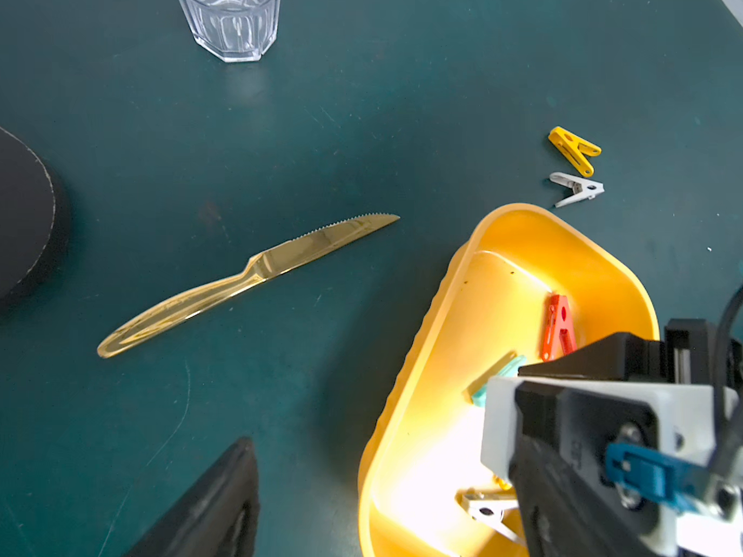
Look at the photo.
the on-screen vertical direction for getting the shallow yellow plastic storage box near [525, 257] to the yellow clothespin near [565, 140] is up
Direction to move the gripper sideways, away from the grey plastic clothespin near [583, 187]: left.
